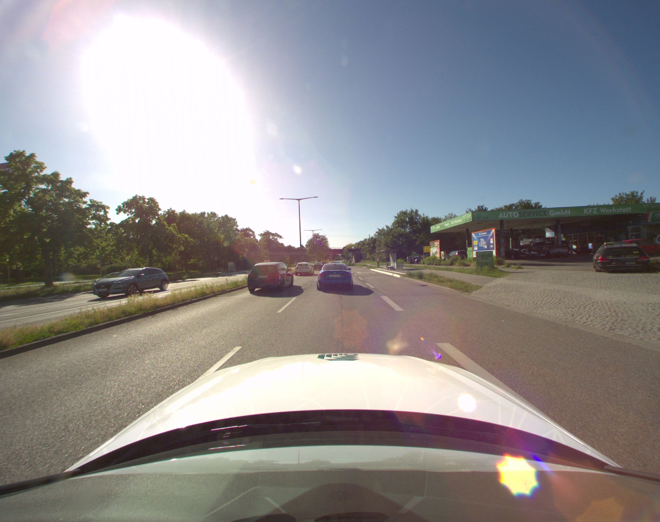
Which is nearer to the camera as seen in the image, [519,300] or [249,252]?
[519,300]

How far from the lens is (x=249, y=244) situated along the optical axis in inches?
2815

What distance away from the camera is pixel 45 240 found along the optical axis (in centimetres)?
2349

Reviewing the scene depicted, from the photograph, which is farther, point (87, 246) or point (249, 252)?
point (249, 252)

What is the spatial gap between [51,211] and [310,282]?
80.0 feet

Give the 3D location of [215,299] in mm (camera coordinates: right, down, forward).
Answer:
(-5033, 1671, 10452)

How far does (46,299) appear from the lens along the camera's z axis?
1622 cm

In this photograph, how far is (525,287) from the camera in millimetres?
10797

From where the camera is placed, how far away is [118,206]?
32.2 metres

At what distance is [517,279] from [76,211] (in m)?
36.5

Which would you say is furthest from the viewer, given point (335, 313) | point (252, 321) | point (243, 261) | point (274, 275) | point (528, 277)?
point (243, 261)

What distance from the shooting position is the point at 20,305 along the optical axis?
43.1ft

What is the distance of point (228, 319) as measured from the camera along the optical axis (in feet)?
22.2

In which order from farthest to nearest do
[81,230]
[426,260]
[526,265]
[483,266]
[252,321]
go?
[426,260], [81,230], [526,265], [483,266], [252,321]

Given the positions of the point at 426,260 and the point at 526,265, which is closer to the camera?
the point at 526,265

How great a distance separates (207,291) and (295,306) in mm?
5404

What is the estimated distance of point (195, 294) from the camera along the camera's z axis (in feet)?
34.7

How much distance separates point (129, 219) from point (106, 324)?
36.2m

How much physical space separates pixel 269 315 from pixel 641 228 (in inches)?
1643

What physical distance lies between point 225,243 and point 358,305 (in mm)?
55622

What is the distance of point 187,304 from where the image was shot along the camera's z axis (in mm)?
9268

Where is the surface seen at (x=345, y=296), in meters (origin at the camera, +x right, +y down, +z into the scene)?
(0.48, 1.57, 10.67)

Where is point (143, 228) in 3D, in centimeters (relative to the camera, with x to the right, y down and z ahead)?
(-2432, -385, 3146)
